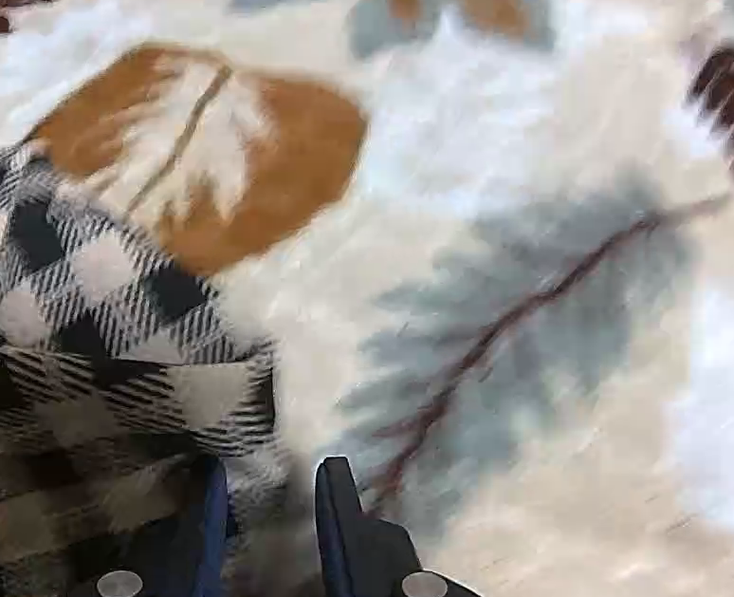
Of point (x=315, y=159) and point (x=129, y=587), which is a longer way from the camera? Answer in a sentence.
Depth comparison of point (x=315, y=159) and point (x=129, y=587): the farther is point (x=315, y=159).
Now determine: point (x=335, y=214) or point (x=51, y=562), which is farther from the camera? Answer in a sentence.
Of point (x=335, y=214) and point (x=51, y=562), the more remote from the camera is point (x=335, y=214).
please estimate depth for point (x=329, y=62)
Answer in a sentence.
From where the picture was taken, point (x=329, y=62) is about 23.3 cm away.
